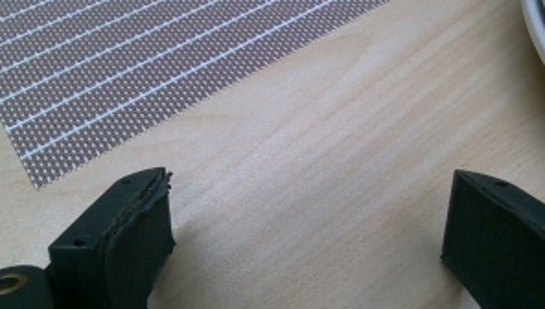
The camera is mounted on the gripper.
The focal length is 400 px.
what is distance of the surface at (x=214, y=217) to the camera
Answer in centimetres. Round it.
The depth is 11 cm.
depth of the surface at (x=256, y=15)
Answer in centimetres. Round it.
Looks like 15 cm.
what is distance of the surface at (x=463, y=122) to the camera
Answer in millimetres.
The camera is 125 mm from the surface at (x=463, y=122).
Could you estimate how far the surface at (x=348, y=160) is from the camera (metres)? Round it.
Estimated at 0.12 m.
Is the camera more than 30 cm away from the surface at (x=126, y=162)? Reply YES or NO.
NO
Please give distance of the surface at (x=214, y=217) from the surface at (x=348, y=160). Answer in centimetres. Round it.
~4 cm
